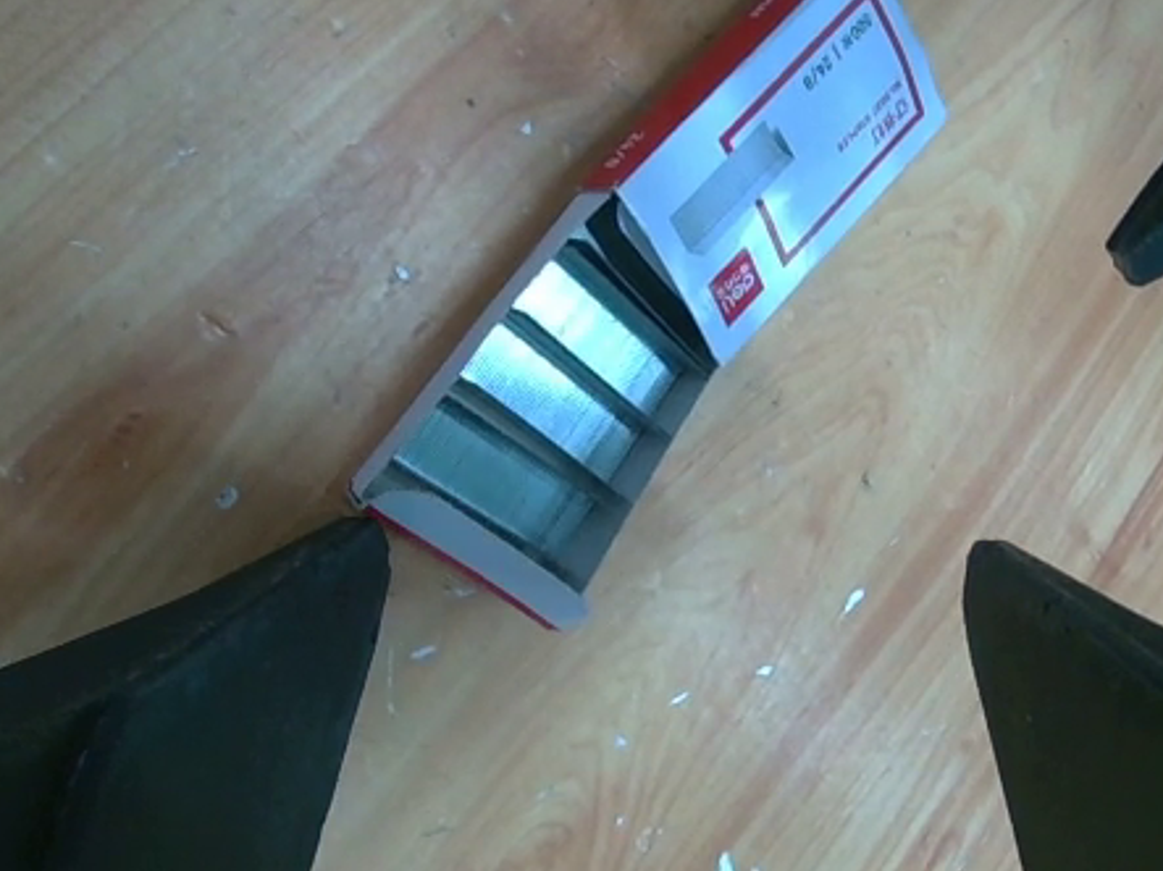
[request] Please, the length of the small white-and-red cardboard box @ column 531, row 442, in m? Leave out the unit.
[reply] 0.121
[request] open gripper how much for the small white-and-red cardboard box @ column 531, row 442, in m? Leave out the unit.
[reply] 0.038
